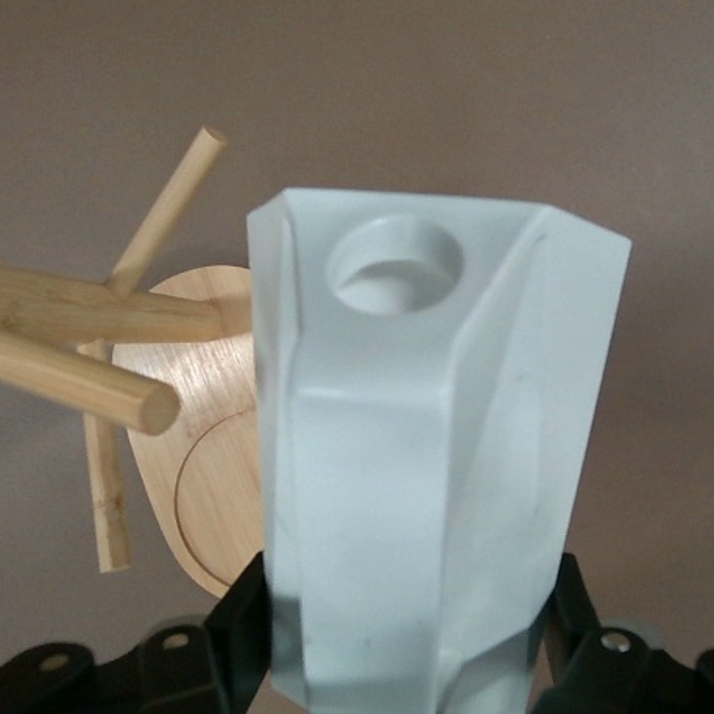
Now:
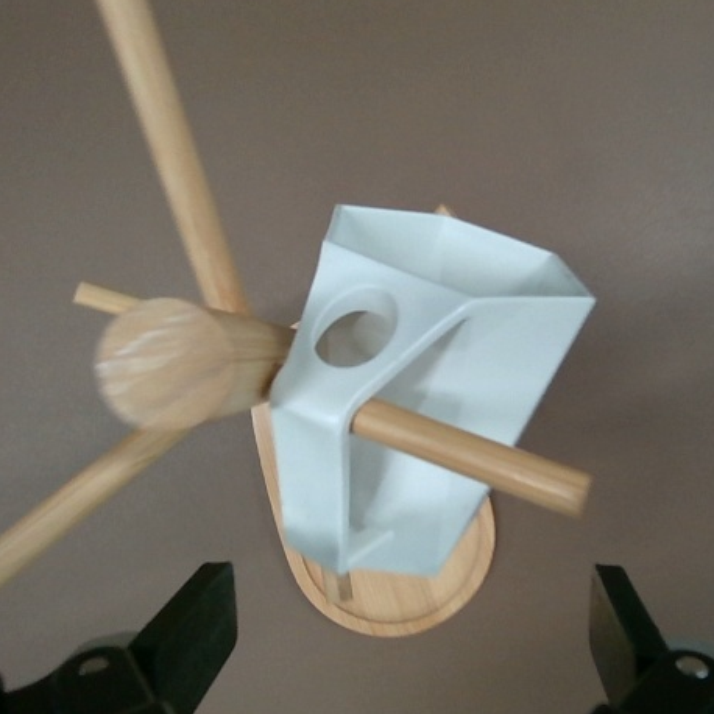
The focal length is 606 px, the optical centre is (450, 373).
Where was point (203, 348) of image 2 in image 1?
moved
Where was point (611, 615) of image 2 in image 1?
on the gripper
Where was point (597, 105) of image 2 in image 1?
[466, 35]
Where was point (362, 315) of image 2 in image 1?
moved
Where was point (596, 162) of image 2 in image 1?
[468, 98]
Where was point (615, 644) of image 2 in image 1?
on the gripper
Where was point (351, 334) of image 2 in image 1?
moved
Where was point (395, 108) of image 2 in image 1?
[247, 51]
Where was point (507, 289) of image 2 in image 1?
moved
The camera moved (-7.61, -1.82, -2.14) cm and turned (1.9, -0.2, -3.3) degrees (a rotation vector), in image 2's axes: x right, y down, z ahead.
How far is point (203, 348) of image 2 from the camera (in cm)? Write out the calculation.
Same point in image 1: it moved, so can't triangulate
Estimated depth ≈ 11.1 cm
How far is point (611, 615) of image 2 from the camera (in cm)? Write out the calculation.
Same point in image 1: it moves with the camera, so can't triangulate
Estimated depth ≈ 13.0 cm
